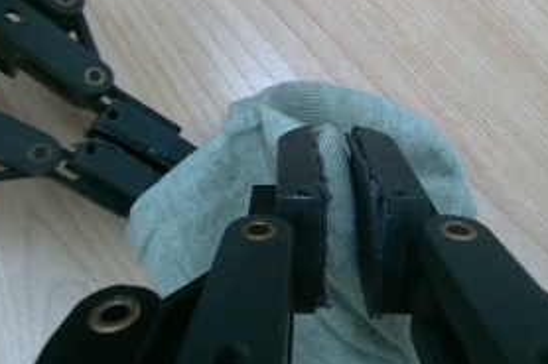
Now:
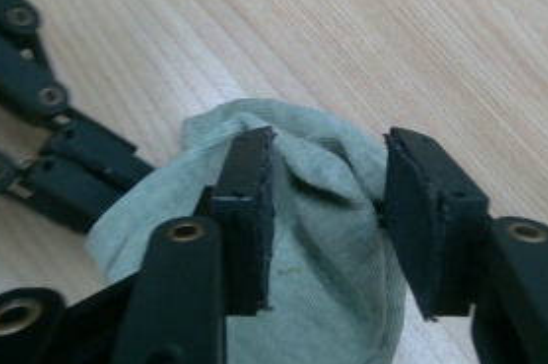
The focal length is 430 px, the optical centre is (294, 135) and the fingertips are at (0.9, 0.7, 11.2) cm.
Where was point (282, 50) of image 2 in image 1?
[337, 32]
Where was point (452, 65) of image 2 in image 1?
[525, 44]
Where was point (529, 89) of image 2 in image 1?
out of view
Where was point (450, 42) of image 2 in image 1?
[522, 18]
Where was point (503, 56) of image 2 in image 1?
out of view
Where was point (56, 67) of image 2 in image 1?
[100, 48]
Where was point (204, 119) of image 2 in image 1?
[248, 103]
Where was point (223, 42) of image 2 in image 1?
[275, 26]
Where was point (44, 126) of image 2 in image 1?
[90, 108]
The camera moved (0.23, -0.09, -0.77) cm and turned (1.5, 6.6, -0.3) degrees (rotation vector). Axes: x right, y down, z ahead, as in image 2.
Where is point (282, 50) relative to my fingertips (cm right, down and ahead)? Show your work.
Same point in image 1: (337, 32)
Lens distortion: small
Corrected for the turn = (337, 32) rotated by (-1.5, -6.6, 0.3) degrees = (288, 44)
Parallax in x = 288 - 282 = 6 px, too small to triangulate
Depth ≈ 18.6 cm
Right of the camera = (x - centre x) × depth / focal length = (282 - 294) × 18.6 / 430 = -0.5 cm
Down from the camera = (y - centre y) × depth / focal length = (50 - 135) × 18.6 / 430 = -3.7 cm
Offset = (right, down, depth) - fingertips = (-0.5, -3.7, 18.6) - (0.9, 0.7, 11.2) = (-1.4, -4.4, 7.4) cm
Would the fingertips close on that exact spot? no
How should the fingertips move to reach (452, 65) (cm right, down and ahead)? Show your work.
Same point in image 1: (525, 44)
Lens distortion: small
Corrected for the turn = (525, 44) rotated by (-1.5, -6.6, 0.3) degrees = (464, 61)
Parallax in x = 464 - 452 = 12 px
Pixels from centre = 464 - 294 = 170 px
Depth = (focal length × move right - pixels from centre × move ahead) / parallax = (430 × 0.23 - 170 × (-0.77)) / 12 = (98.9 - (-130.9)) / 12 = 229.8 / 12 = 19.2 cm
Right of the camera = (x - centre x) × depth / focal length = (452 - 294) × 19.2 / 430 = 7.1 cm
Down from the camera = (y - centre y) × depth / focal length = (65 - 135) × 19.2 / 430 = -3.1 cm
Offset = (right, down, depth) - fingertips = (7.1, -3.1, 19.2) - (0.9, 0.7, 11.2) = (6.2, -3.8, 8.0) cm
Would the fingertips close on that exact spot? no
